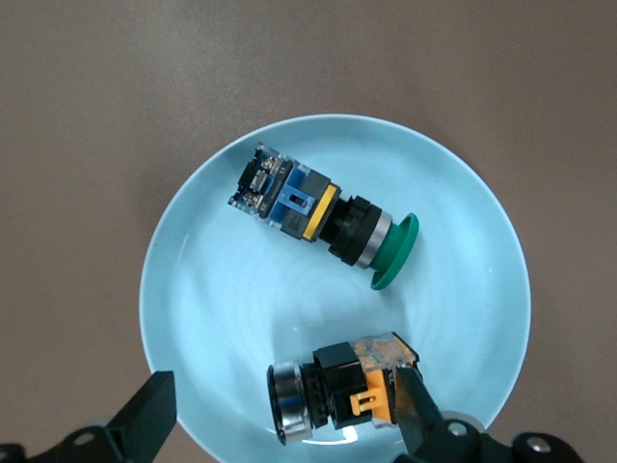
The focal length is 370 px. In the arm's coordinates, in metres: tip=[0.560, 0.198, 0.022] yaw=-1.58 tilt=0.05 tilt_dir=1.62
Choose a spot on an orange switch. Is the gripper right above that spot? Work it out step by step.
Orange switch: at (337, 389)
Spot straight below the gripper: (288, 376)
Error right in the picture ~ 0.021 m
Error up in the picture ~ -0.003 m
Picture right, in the arm's axes = (cos(yaw), sin(yaw)) = (cos(-1.58), sin(-1.58)) = (-0.009, -1.000)
Picture up, in the arm's axes = (-sin(yaw), cos(yaw)) = (1.000, -0.009)
Move = error right * picture right + error up * picture up = 0.021 * (-0.009, -1.000) + (-0.003) * (1.000, -0.009) = (-0.003, -0.021) m
Goal = tip + move = (0.560, 0.198) + (-0.003, -0.021) = (0.557, 0.177) m
Length of the move = sqrt((-0.003)**2 + (-0.021)**2) = 0.021 m
Lined up (within 0.02 m)? 0.021 >= 0.02, so no
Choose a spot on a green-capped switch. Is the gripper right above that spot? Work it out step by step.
Green-capped switch: at (323, 217)
Spot straight below the gripper: (288, 376)
Error right in the picture ~ 0.017 m
Error up in the picture ~ 0.070 m
Picture right, in the arm's axes = (cos(yaw), sin(yaw)) = (cos(-1.58), sin(-1.58)) = (-0.009, -1.000)
Picture up, in the arm's axes = (-sin(yaw), cos(yaw)) = (1.000, -0.009)
Move = error right * picture right + error up * picture up = 0.017 * (-0.009, -1.000) + 0.070 * (1.000, -0.009) = (0.070, -0.018) m
Goal = tip + move = (0.560, 0.198) + (0.070, -0.018) = (0.630, 0.180) m
Length of the move = sqrt(0.070**2 + (-0.018)**2) = 0.072 m
Lined up (within 0.02 m)? 0.072 >= 0.02, so no
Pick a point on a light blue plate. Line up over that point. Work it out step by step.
Light blue plate: at (213, 290)
Spot straight below the gripper: (288, 376)
Error right in the picture ~ -0.041 m
Error up in the picture ~ 0.033 m
Picture right, in the arm's axes = (cos(yaw), sin(yaw)) = (cos(-1.58), sin(-1.58)) = (-0.009, -1.000)
Picture up, in the arm's axes = (-sin(yaw), cos(yaw)) = (1.000, -0.009)
Move = error right * picture right + error up * picture up = -0.041 * (-0.009, -1.000) + 0.033 * (1.000, -0.009) = (0.033, 0.041) m
Goal = tip + move = (0.560, 0.198) + (0.033, 0.041) = (0.593, 0.239) m
Length of the move = sqrt(0.033**2 + 0.041**2) = 0.053 m
Lined up before moving (within 0.02 m)? 0.053 >= 0.02, so no
